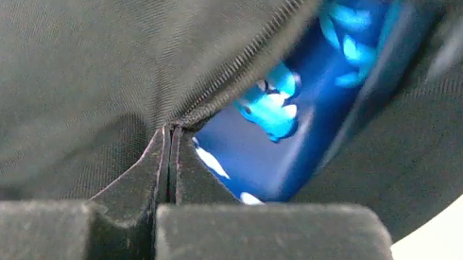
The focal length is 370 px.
Q: Which of these is nearer to the robot's fingertips: the bag at pixel (x=108, y=2) or the zipper?
A: The zipper
